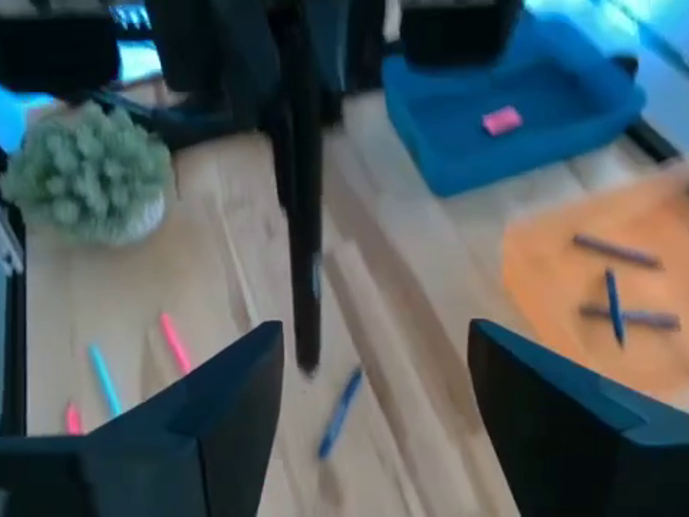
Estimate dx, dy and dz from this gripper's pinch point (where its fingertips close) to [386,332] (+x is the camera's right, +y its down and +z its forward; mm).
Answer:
(33, 54, 352)

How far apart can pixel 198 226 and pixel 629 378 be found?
0.472m

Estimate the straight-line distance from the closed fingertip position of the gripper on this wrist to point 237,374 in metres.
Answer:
0.043

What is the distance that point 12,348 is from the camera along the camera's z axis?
1.564 ft

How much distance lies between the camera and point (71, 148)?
0.432m

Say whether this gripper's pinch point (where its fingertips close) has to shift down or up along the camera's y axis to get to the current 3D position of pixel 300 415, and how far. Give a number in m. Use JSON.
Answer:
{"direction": "down", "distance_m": 0.124}

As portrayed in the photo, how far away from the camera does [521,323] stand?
1.503 feet

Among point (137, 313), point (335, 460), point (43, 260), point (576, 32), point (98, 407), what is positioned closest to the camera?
point (335, 460)

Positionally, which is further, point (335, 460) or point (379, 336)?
point (379, 336)

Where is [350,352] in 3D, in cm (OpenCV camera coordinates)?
(0.6, 9.1, 45.3)

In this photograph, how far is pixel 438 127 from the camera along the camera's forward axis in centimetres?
61.2

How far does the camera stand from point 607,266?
19.13 inches

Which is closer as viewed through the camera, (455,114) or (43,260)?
(43,260)

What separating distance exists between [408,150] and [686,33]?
223.1 centimetres

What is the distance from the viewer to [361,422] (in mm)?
416

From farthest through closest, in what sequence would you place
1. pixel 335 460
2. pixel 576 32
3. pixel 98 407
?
pixel 576 32, pixel 98 407, pixel 335 460

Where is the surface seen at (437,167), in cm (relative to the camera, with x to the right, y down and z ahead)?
(10.2, -10.0, 51.4)

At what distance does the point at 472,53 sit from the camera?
0.127m

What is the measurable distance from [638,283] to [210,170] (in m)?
0.505

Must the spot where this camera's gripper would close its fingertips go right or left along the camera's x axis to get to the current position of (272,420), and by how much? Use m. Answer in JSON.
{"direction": "left", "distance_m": 0.024}

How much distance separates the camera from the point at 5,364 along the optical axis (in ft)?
1.538

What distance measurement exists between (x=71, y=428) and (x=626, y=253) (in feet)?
1.888

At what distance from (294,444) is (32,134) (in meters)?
0.385

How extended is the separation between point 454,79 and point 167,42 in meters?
0.576

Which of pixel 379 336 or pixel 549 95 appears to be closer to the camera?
pixel 379 336

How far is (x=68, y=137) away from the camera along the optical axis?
0.435m

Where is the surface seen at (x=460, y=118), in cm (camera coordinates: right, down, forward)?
(15.3, -18.5, 61.8)
